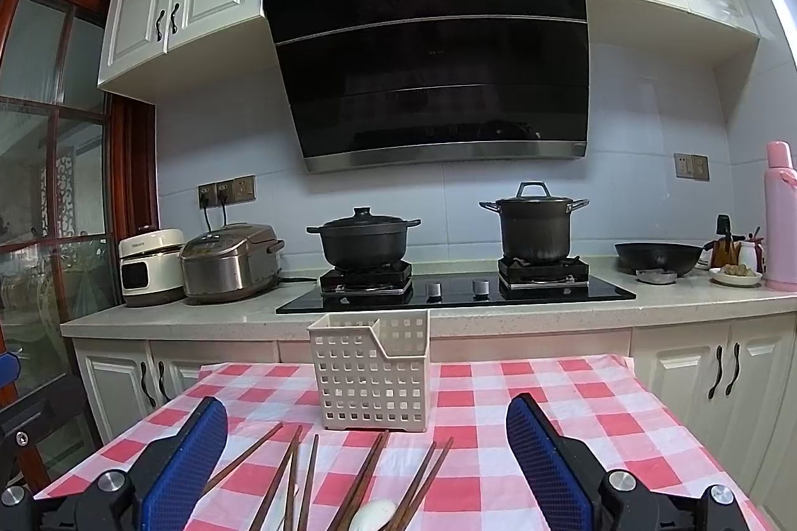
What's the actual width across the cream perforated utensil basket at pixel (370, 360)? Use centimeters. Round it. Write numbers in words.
fifteen centimetres
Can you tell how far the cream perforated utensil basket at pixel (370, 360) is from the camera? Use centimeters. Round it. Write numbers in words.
forty-eight centimetres
